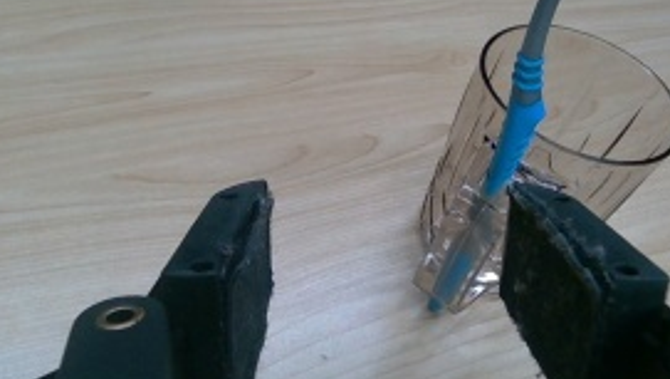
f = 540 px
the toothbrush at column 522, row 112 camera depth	16.1 cm.
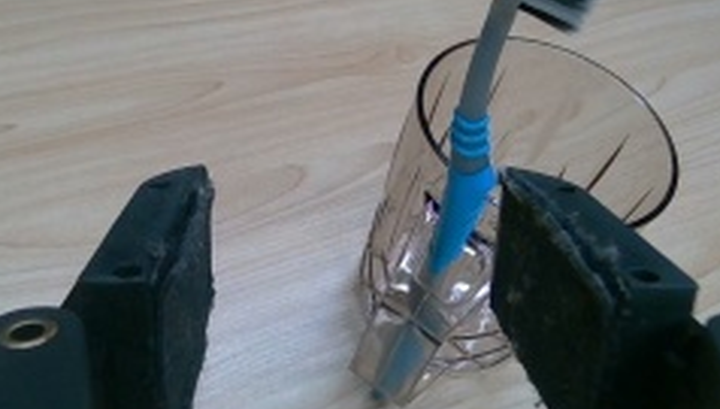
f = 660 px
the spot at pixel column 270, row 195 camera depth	28.5 cm.
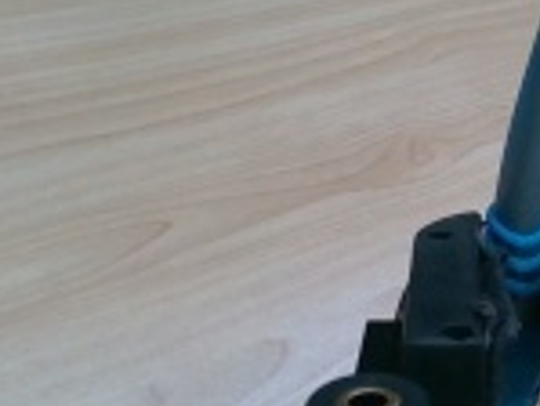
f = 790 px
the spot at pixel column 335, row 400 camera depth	7.2 cm.
